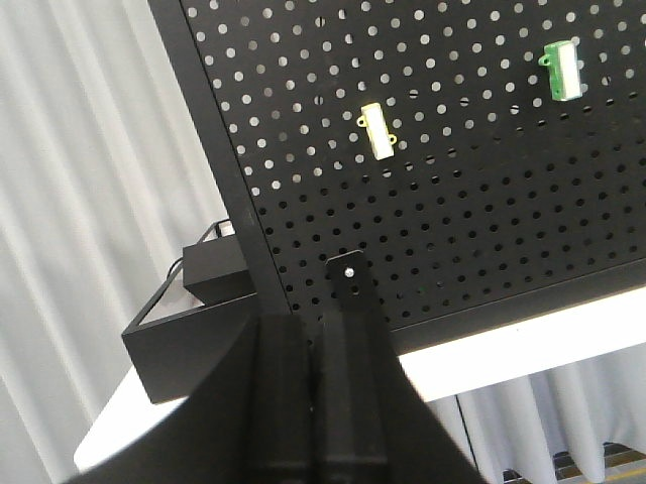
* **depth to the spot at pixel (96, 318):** 117.2 centimeters
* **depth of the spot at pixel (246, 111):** 35.1 centimeters
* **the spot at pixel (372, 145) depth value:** 34.2 centimeters
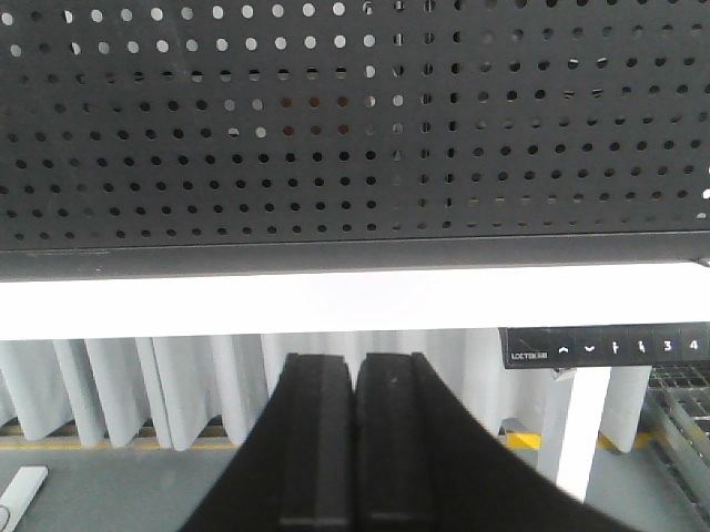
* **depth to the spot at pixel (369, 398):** 9.3 centimeters
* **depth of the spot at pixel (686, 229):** 35.3 centimeters
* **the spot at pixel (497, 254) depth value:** 35.9 centimeters
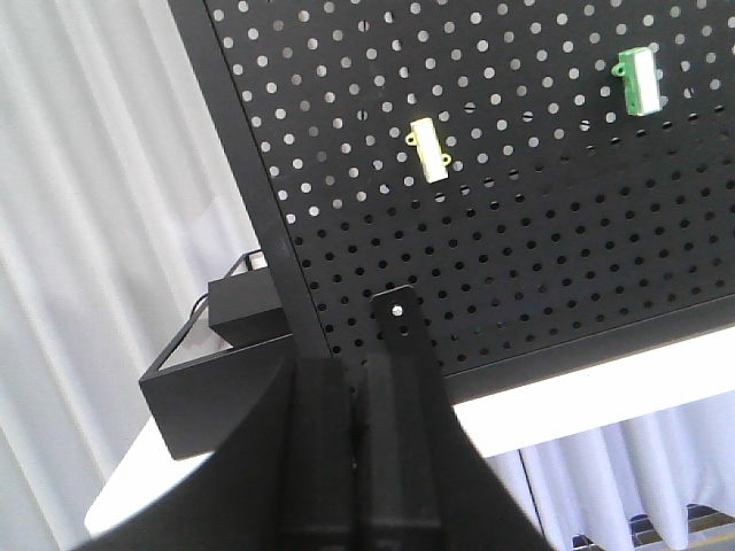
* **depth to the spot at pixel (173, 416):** 43.5 centimeters
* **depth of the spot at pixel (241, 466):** 7.5 centimeters
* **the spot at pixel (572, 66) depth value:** 34.3 centimeters
